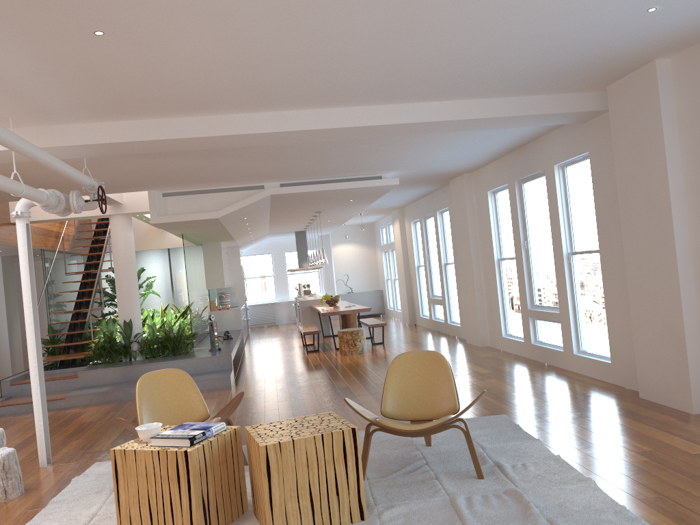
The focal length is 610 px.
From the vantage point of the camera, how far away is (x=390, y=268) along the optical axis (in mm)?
16197

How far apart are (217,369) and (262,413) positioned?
8.22ft

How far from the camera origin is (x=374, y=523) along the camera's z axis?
129 inches

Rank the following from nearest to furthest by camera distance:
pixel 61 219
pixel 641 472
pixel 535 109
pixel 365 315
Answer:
pixel 641 472 < pixel 535 109 < pixel 61 219 < pixel 365 315

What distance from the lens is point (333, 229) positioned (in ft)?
53.1

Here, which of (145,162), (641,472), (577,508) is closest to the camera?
(577,508)

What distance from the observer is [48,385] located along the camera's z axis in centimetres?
829

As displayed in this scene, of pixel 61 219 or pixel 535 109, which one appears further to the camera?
pixel 61 219

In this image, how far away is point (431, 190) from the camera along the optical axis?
11.2 meters

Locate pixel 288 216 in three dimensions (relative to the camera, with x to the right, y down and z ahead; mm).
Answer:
(-1172, -874, 11485)

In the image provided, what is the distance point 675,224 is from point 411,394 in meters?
2.48

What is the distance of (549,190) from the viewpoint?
6956mm

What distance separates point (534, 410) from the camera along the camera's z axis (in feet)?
17.5

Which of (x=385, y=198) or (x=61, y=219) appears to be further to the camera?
(x=385, y=198)

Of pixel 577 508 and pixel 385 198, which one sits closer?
pixel 577 508

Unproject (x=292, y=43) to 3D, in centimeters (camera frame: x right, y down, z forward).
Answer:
(-35, -134, 370)

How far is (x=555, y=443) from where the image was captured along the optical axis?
435 centimetres

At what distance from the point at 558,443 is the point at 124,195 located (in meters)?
7.18

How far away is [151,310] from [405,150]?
24.3ft

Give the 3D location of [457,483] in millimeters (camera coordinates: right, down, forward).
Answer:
(668, 1372, 3761)

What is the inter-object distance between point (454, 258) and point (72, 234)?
23.9 feet

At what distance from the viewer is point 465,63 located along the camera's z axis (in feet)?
14.4

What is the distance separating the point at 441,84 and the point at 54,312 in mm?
8000
